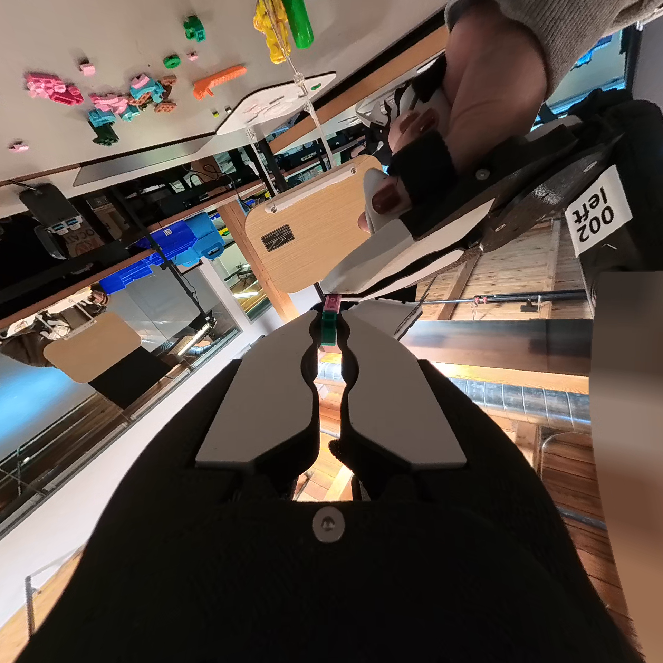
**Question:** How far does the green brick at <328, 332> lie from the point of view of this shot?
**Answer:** about 13.1 cm

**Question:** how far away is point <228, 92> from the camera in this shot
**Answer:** about 39.9 cm

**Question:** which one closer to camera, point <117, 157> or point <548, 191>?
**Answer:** point <548, 191>

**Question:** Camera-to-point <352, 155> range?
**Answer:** about 255.9 cm

